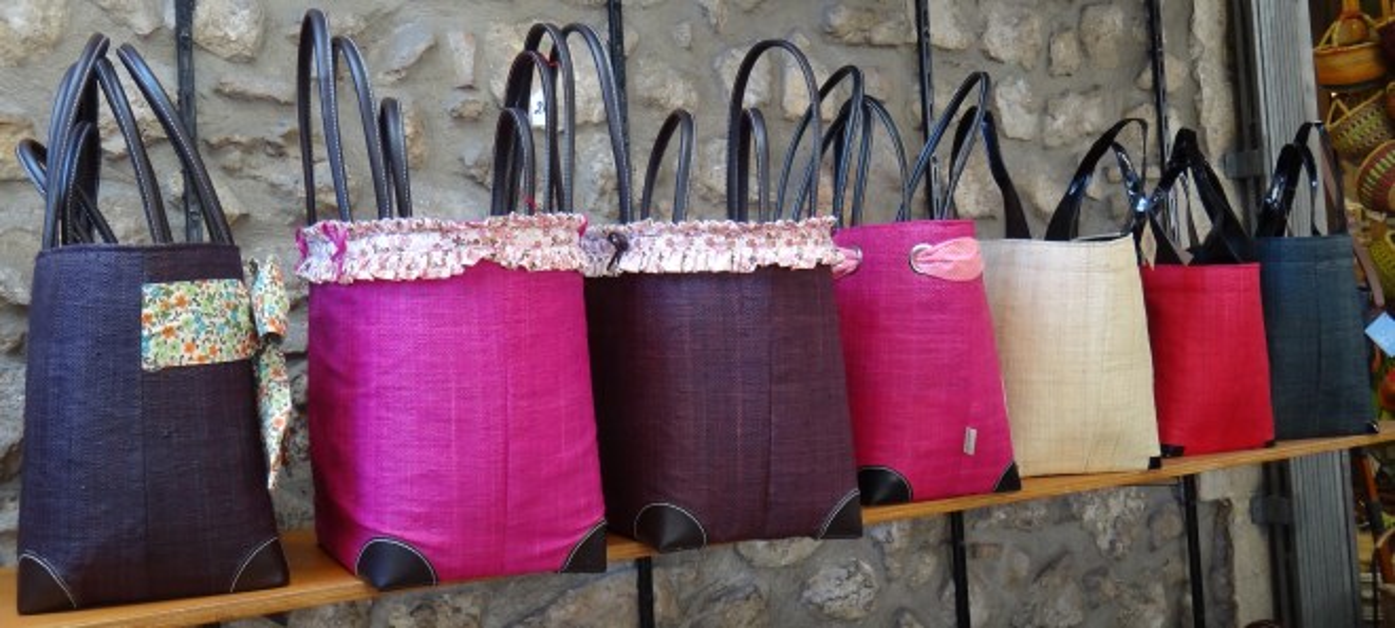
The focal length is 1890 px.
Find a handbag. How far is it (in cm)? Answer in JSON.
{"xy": [140, 381], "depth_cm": 176.4}
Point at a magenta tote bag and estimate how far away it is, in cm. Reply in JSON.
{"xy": [447, 383], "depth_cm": 185.2}
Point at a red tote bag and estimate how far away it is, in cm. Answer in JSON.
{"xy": [1205, 324], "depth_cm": 263.6}
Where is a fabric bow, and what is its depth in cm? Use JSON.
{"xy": [271, 360], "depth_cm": 185.3}
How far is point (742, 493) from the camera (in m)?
2.025
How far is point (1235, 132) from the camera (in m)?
3.496
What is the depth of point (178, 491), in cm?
177.6
